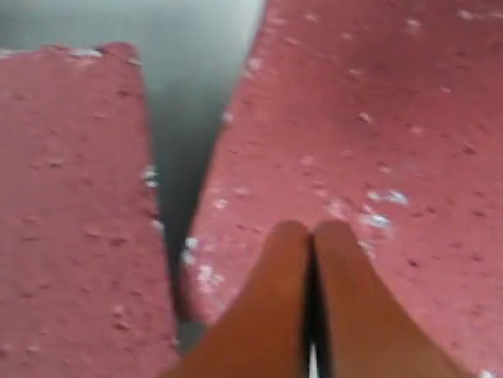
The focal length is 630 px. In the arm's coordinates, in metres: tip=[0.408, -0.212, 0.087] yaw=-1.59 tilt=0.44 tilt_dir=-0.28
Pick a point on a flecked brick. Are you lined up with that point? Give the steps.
Flecked brick: at (452, 88)
Going straight down, the gripper lands at: (290, 239)
Offset right in the picture ≈ 0.043 m
Offset up in the picture ≈ 0.039 m
Picture right, in the arm's axes = (cos(yaw), sin(yaw)) = (cos(-1.59), sin(-1.59)) = (-0.019, -1.000)
Picture up, in the arm's axes = (-sin(yaw), cos(yaw)) = (1.000, -0.019)
Move = offset right × picture right + offset up × picture up = 0.043 × (-0.019, -1.000) + 0.039 × (1.000, -0.019) = (0.038, -0.044) m
Goal = tip + move = (0.408, -0.212) + (0.038, -0.044) = (0.446, -0.256) m
Length of the move = √(0.038² + (-0.044)²) = 0.058 m
Lined up (within 0.02 m)? 0.058 ≥ 0.02, so no
